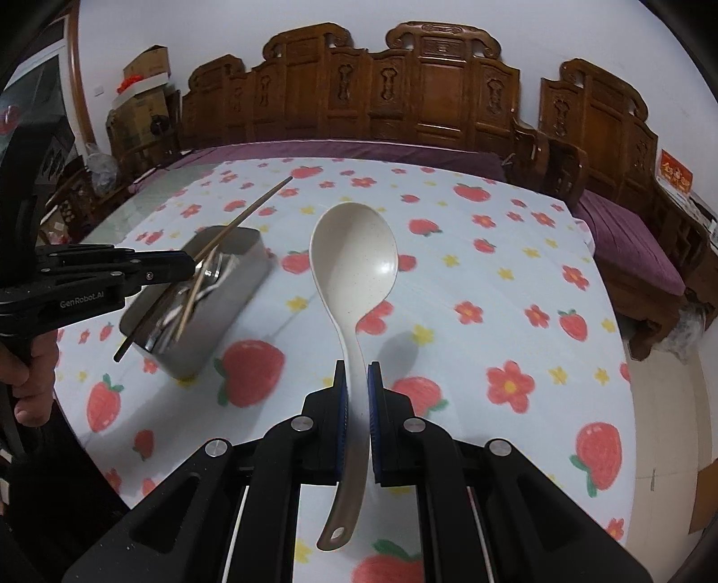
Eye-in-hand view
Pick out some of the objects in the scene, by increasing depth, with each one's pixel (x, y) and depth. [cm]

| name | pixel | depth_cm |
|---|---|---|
| gray metal utensil box | [211, 319] | 26.9 |
| wooden chopstick | [187, 310] | 29.6 |
| carved wooden sofa | [448, 87] | 89.4 |

